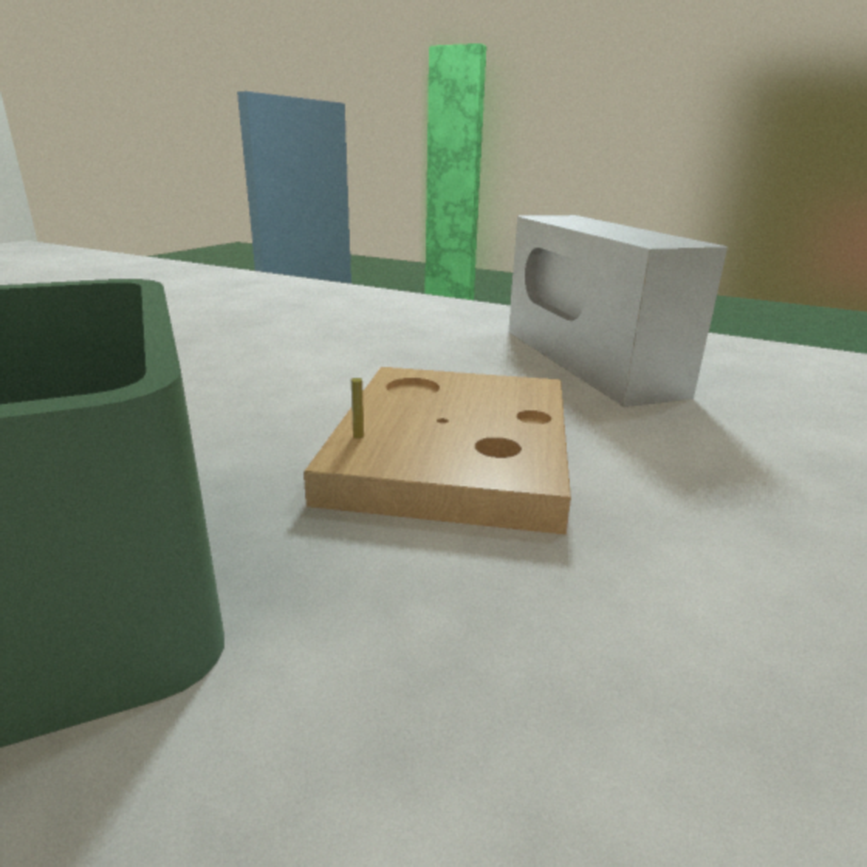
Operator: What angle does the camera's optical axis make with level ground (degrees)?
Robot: 25°.
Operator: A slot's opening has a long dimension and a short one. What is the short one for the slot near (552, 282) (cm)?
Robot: 3.7 cm.
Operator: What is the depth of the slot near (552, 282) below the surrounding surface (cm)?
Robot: 0.8 cm.
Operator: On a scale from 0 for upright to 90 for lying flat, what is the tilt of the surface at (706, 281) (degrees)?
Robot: 0°.
